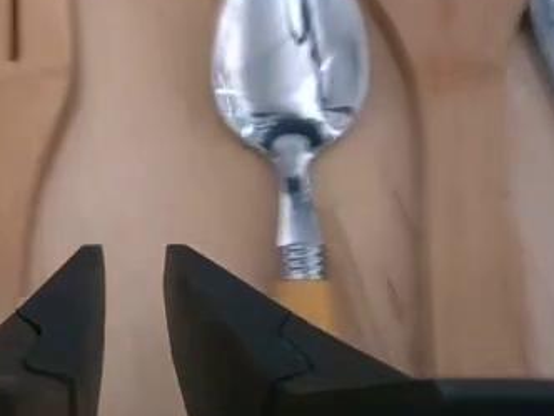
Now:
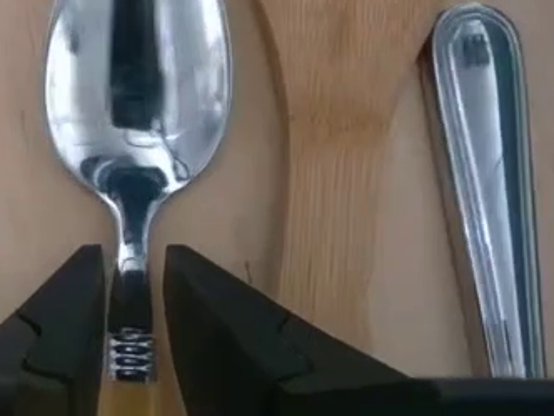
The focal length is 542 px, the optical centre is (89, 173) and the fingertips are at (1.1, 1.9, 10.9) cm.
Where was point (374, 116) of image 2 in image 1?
[489, 65]
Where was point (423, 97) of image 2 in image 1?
[530, 56]
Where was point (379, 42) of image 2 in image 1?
[482, 12]
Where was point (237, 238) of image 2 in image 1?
[383, 175]
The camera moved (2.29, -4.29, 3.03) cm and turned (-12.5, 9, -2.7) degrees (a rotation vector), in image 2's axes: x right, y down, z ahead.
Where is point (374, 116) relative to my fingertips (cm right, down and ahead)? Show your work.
In image 1: (489, 65)
Lens distortion: small
Corrected for the turn = (489, 65) rotated by (12.5, -9, 2.7) degrees = (397, -31)
Disparity in y = -31 − 116 = -147 px
Pixels from centre = -31 − 173 = -204 px
Depth = (focal length × move down − pixels from centre × move ahead) ÷ disparity = (542 × (-4.29) − (-204) × 3.03) ÷ (-147) = (-2325.18 − (-618.12)) ÷ (-147) = -1707.06 ÷ (-147) = 11.6 cm
Right of the camera = (x − centre x) × depth ÷ focal length = (374 − 89) × 11.6 ÷ 542 = 6.1 cm
Down from the camera = (y − centre y) × depth ÷ focal length = (116 − 173) × 11.6 ÷ 542 = -1.2 cm
From the fingertips = (right, down, depth) − fingertips = (6.1, -1.2, 11.6) − (1.1, 1.9, 10.9) = (5.0, -3.1, 0.7) cm
Between the fingers? no
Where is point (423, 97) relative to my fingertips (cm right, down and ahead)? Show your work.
In image 1: (530, 56)
Lens distortion: small
Corrected for the turn = (530, 56) rotated by (12.5, -9, 2.7) degrees = (433, -37)
Disparity in y = -37 − 97 = -134 px
Pixels from centre = -37 − 173 = -210 px
Depth = (focal length × move down − pixels from centre × move ahead) ÷ disparity = (542 × (-4.29) − (-210) × 3.03) ÷ (-134) = (-2325.18 − (-636.3)) ÷ (-134) = -1688.88 ÷ (-134) = 12.6 cm
Right of the camera = (x − centre x) × depth ÷ focal length = (423 − 89) × 12.6 ÷ 542 = 7.8 cm
Down from the camera = (y − centre y) × depth ÷ focal length = (97 − 173) × 12.6 ÷ 542 = -1.8 cm
From the fingertips = (right, down, depth) − fingertips = (7.8, -1.8, 12.6) − (1.1, 1.9, 10.9) = (6.7, -3.7, 1.7) cm
Between the fingers? no
